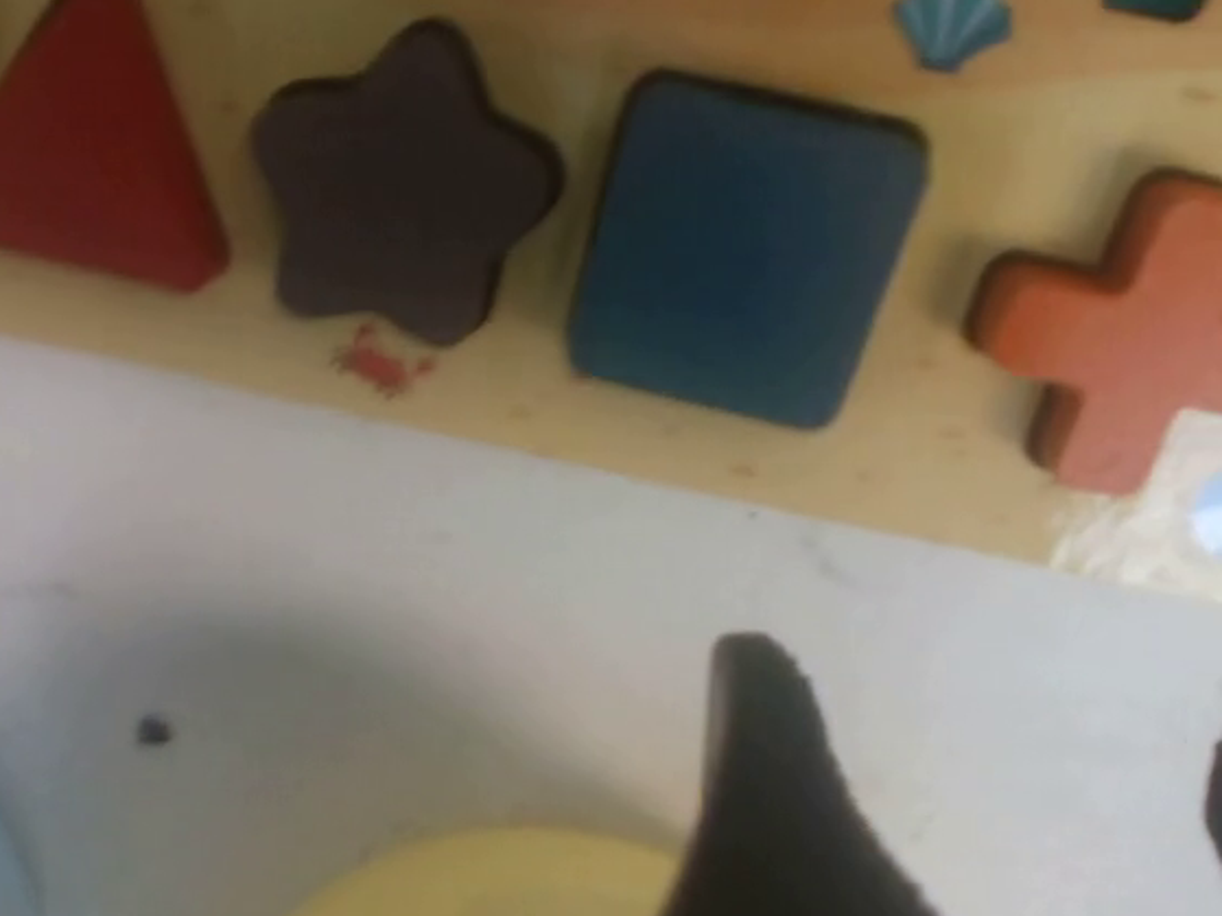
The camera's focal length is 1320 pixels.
**How wide do my fingers need to spread to hold the dark blue square tile? Use a full sentence.**
The dark blue square tile is approximately 34 millimetres in width.

**Distance, the dark blue square tile located at (742, 245) to the board located at (742, 466)? Use a full sentence.**
The straight-line distance between the dark blue square tile and the board is 31 millimetres.

**For the dark blue square tile and the yellow bowl, which is farther from the camera? Use a full sentence.**
Of the dark blue square tile and the yellow bowl, the more remote from the camera is the yellow bowl.

**Depth estimate for the board, please. Tell me briefly.**
The board is at a depth of 167 millimetres.

